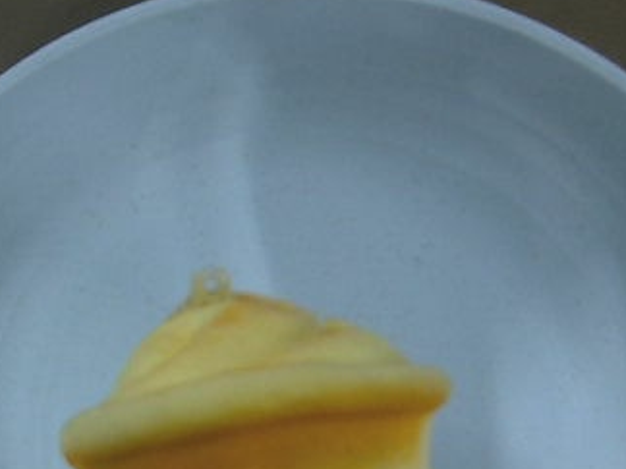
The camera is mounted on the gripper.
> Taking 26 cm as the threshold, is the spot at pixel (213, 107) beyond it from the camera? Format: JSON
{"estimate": false}
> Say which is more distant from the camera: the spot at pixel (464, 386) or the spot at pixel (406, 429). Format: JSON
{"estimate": "spot at pixel (464, 386)"}
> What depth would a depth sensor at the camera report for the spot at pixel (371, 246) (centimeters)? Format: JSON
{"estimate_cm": 19.8}
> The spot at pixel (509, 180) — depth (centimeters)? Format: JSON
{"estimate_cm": 19.6}
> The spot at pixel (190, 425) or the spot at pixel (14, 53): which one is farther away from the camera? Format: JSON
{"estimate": "spot at pixel (14, 53)"}
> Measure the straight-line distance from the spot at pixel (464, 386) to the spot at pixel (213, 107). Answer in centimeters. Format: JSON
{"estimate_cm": 8.2}
